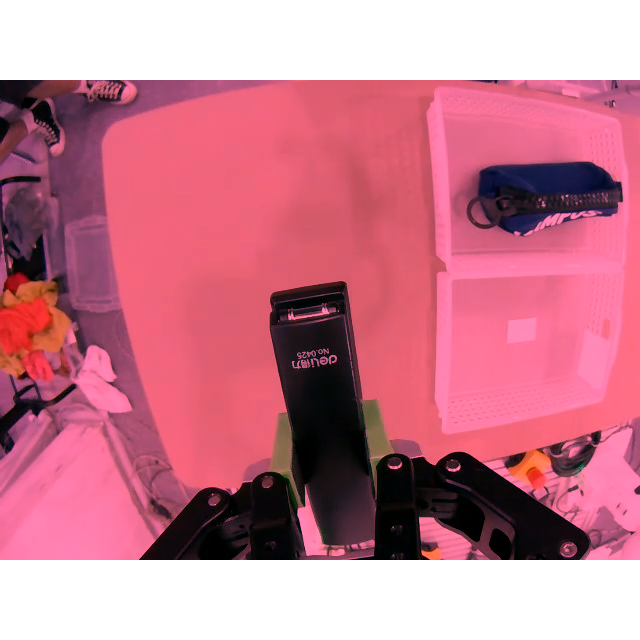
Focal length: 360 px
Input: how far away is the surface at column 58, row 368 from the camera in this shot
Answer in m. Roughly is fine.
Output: Close to 1.33 metres.
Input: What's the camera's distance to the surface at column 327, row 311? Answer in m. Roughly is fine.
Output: I'd estimate 0.13 metres.
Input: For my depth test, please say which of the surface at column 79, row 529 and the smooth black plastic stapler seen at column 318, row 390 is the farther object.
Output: Probably the surface at column 79, row 529.
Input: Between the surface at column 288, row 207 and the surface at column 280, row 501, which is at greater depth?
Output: It's the surface at column 288, row 207.
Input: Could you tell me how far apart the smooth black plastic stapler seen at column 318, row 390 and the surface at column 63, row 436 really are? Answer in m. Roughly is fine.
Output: Roughly 1.76 metres in a straight line.
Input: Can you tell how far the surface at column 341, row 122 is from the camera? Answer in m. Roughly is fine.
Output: 0.39 metres.
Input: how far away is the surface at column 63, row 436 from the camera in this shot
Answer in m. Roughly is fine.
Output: 1.36 metres from the camera.
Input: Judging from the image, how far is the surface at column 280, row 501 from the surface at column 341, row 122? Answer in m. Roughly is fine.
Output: That's roughly 0.43 metres.
